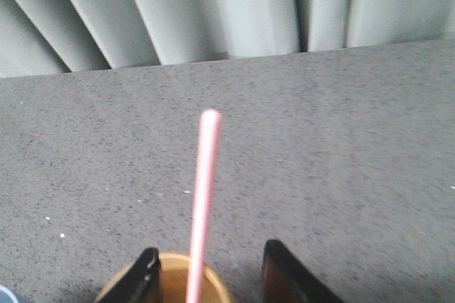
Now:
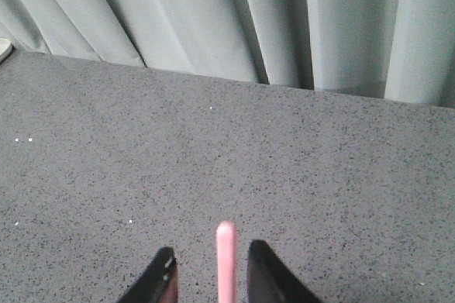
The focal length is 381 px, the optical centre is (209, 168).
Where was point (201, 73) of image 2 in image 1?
[11, 75]
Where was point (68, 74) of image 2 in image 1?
out of view
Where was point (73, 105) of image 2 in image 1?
out of view
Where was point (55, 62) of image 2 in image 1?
out of view
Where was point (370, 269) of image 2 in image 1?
[148, 194]
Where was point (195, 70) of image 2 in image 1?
[4, 73]
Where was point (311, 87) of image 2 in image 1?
[109, 69]
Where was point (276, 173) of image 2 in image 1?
[78, 143]
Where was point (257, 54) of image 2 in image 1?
[51, 48]
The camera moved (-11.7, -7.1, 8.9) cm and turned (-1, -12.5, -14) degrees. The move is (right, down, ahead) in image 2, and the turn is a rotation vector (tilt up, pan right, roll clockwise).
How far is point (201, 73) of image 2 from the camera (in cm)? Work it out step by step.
Same point in image 1: (11, 75)
Lens distortion: small
With the camera's turn undone = (11, 75) rotated by (1, 12.5, 14) degrees = (132, 43)
Parallax in x = 132 − 201 = -69 px
Pixels from centre = 132 − 209 = -77 px
Depth = (focal length × move right − pixels from centre × move ahead) ÷ parallax = (381 × (-11.7) − (-77) × 8.9) ÷ (-69) = (-4457.7 − (-685.3)) ÷ (-69) = -3772.4 ÷ (-69) = 54.7 cm
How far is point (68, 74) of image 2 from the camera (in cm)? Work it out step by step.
Same point in image 1: out of view, so can't triangulate
Estimated depth ≈ 66.2 cm
